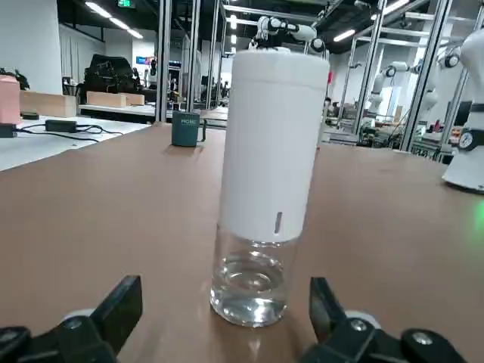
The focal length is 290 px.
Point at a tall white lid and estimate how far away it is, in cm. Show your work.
Pixel: (272, 143)
Edges: (259, 240), (282, 52)
Size in the image = sqrt((282 - 259)^2 + (240 - 52)^2) = 189 px
True size: about 11.3 cm
Depth = focal length * true size / size in the image = 290 * 11.3 / 189 = 17.3 cm
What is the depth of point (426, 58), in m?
1.398
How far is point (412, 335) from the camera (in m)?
0.091
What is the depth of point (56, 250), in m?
0.276
